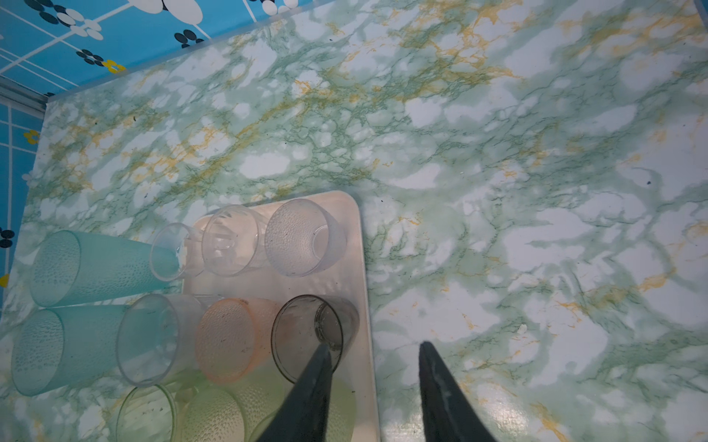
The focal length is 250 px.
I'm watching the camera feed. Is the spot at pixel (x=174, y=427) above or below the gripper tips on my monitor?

below

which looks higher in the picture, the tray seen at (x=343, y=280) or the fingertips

the tray seen at (x=343, y=280)

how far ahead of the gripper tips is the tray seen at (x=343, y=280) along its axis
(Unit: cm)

approximately 17.8 cm

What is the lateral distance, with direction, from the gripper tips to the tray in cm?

3.5 cm to the left

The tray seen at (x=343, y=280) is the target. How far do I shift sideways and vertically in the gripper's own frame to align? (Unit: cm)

3.5 cm to the left, 11.9 cm down

